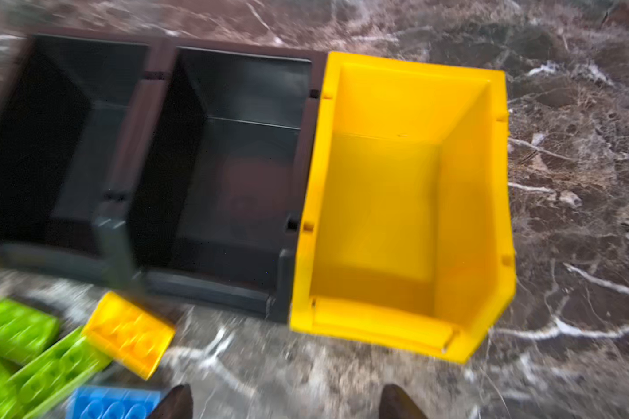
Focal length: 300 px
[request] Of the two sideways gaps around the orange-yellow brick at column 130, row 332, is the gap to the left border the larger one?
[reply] No
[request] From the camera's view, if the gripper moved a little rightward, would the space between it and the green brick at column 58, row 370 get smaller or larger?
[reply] Larger
